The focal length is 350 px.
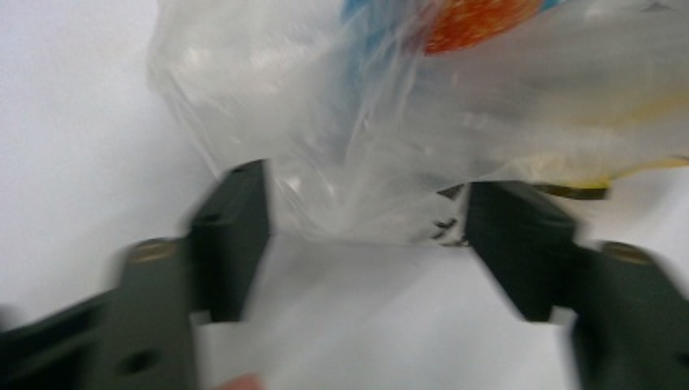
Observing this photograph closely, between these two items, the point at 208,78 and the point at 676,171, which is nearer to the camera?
the point at 208,78

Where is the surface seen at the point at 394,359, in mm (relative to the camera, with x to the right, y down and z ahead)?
(18, 60, 127)

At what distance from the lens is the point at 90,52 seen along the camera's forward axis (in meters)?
0.158

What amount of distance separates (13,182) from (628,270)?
18.4 centimetres

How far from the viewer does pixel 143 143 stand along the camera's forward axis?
5.68 inches

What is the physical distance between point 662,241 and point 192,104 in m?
0.238

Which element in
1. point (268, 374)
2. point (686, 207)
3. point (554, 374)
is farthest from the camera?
point (686, 207)

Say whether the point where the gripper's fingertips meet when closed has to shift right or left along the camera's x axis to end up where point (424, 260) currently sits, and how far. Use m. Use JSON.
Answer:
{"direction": "right", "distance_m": 0.024}

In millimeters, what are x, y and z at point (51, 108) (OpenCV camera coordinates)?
(-119, -36, 142)

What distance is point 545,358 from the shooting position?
141mm

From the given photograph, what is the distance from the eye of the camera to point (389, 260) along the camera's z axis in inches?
5.67

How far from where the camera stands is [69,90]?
148 millimetres

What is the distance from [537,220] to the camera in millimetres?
77

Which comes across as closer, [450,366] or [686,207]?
[450,366]

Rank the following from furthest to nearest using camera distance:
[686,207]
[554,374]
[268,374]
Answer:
[686,207] > [554,374] > [268,374]

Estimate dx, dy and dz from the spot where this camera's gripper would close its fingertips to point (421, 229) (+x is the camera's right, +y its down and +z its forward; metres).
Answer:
(0.022, 0.013, 0.036)

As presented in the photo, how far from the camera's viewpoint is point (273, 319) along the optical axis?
12.4cm

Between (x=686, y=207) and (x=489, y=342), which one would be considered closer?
(x=489, y=342)

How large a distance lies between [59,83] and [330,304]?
5.76 inches

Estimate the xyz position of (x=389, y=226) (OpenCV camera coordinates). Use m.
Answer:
(0.018, 0.013, 0.147)

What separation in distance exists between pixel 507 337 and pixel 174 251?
130 mm

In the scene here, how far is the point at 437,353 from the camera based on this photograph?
0.132 m

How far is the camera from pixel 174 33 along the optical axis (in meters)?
0.165

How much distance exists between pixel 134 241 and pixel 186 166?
0.114 feet

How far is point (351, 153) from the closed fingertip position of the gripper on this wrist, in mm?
39

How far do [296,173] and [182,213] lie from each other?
4.6 centimetres

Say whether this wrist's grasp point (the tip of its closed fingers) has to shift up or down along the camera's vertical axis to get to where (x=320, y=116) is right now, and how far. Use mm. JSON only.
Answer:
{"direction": "up", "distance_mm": 35}
